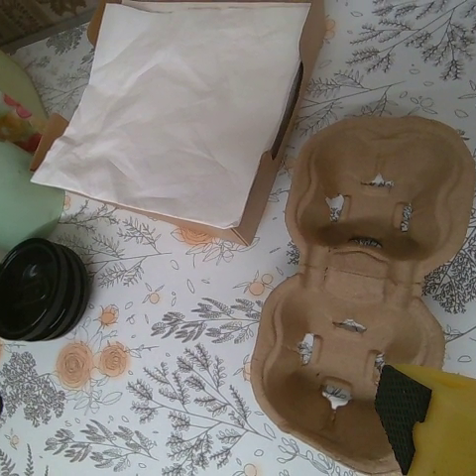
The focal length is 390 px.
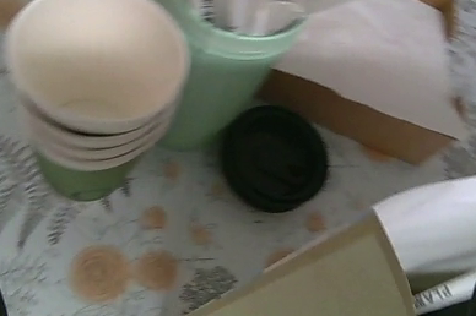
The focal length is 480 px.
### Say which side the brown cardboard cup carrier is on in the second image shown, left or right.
right

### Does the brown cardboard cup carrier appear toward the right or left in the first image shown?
right

